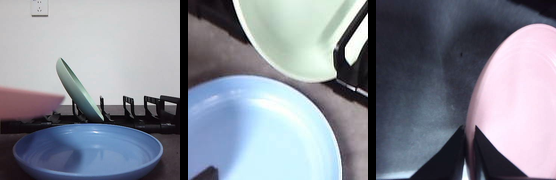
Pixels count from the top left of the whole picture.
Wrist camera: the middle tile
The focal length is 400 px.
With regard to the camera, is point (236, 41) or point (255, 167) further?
point (236, 41)

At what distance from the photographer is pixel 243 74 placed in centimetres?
44.8

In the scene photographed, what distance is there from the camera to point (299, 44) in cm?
40.0

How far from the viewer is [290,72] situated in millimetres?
369

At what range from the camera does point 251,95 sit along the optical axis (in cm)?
41.8

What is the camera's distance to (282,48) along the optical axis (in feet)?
1.244

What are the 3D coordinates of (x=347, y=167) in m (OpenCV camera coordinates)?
(0.068, 0.077, 0.391)

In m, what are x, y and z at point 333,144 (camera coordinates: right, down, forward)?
(0.053, 0.052, 0.377)

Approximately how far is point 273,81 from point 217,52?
9.6 centimetres

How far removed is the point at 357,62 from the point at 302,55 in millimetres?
58

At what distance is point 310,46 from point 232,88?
9.2 cm

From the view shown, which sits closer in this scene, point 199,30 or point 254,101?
point 254,101

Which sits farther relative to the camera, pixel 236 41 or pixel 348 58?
pixel 236 41

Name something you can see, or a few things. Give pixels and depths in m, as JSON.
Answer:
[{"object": "blue plate", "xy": [254, 173], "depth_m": 0.394}]

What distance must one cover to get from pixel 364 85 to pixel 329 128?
0.226 ft

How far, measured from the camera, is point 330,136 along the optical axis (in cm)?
38.1

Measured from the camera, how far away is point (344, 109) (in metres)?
0.418

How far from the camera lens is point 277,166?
0.393 meters
